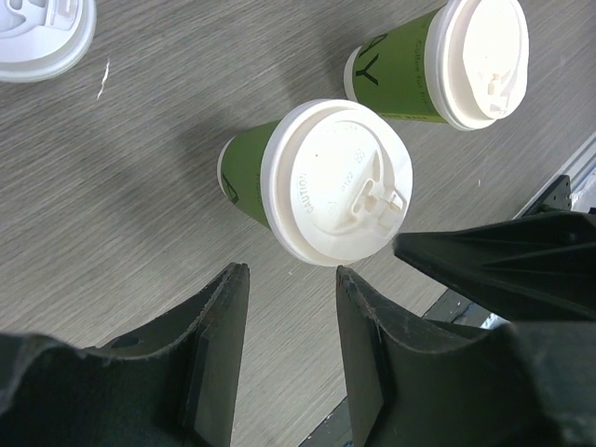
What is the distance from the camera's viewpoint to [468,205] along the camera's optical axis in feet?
1.496

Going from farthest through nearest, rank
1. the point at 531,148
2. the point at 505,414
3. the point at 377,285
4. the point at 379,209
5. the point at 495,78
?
1. the point at 531,148
2. the point at 377,285
3. the point at 495,78
4. the point at 379,209
5. the point at 505,414

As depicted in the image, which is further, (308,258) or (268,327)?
(268,327)

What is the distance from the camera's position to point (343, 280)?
0.412 feet

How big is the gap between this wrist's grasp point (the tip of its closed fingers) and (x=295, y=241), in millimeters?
34

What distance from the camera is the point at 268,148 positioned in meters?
0.173

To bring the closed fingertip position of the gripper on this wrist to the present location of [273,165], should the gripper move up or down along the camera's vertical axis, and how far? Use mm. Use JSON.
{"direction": "up", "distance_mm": 46}

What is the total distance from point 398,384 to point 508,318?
0.316ft

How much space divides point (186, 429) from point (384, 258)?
339mm

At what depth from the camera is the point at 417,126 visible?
0.378m

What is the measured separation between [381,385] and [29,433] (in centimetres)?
5.7

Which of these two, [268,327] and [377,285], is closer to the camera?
[268,327]

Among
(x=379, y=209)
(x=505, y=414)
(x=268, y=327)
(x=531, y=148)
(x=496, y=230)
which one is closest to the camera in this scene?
(x=505, y=414)

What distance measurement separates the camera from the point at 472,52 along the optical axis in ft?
0.717

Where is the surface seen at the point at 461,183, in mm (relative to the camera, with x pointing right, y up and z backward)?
(196, 50, -439)

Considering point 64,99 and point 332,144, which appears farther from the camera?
point 64,99

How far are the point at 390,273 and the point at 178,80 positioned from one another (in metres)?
0.283

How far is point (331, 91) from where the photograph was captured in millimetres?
312

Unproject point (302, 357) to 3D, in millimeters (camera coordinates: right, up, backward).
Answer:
(3, -128, -356)

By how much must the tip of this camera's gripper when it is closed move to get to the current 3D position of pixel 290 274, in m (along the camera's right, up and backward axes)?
(-0.005, -0.025, -0.178)

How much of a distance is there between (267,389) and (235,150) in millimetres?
226

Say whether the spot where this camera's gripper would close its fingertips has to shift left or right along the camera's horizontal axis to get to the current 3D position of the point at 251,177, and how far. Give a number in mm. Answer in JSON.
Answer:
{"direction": "left", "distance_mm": 22}

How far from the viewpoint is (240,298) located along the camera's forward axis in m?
0.129

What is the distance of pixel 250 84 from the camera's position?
0.894 feet

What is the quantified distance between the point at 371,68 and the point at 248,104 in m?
0.099

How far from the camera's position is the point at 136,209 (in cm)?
24.7

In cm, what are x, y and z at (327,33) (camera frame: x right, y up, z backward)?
(2.3, 15.8, -29.9)
